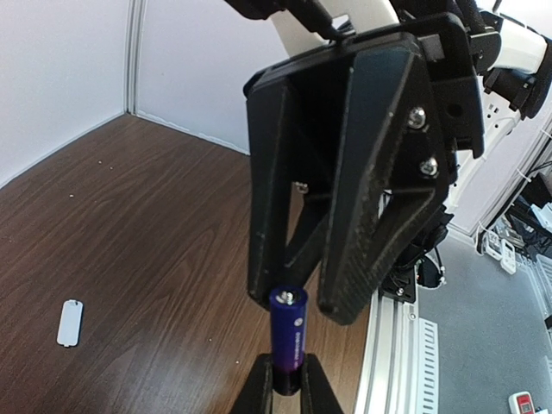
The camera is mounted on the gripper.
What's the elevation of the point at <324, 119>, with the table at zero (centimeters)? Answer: 29.7 centimeters
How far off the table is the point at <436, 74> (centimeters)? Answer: 33.1 centimeters
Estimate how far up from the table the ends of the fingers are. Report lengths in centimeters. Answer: 23.8 centimeters
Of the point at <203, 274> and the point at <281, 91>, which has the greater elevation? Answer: the point at <281, 91>
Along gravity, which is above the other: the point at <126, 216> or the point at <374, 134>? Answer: the point at <374, 134>
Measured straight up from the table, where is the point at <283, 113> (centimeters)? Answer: 30.1 centimeters
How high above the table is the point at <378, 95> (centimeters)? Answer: 32.0 centimeters
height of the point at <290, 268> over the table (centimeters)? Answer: 26.4 centimeters
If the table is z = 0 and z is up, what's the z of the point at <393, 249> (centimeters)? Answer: 28.2 centimeters
